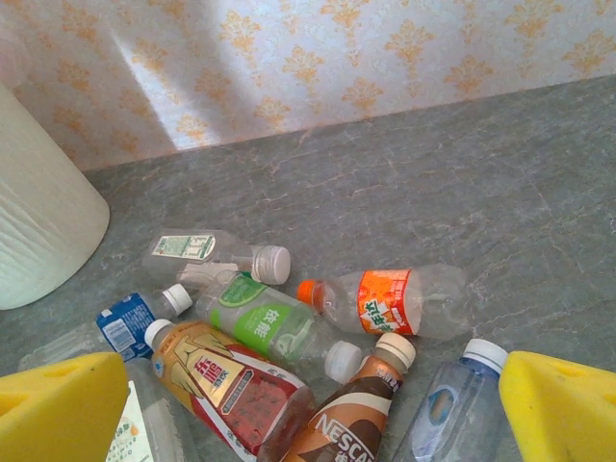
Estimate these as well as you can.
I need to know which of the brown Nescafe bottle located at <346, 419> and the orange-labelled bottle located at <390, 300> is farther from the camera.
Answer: It would be the orange-labelled bottle.
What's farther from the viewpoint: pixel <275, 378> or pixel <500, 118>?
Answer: Pixel <500, 118>, by depth.
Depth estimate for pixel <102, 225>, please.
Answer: Close to 22.1in.
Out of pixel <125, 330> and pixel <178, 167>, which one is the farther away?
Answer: Pixel <178, 167> is the more distant one.
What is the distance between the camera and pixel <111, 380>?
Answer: Maybe 3.5in.
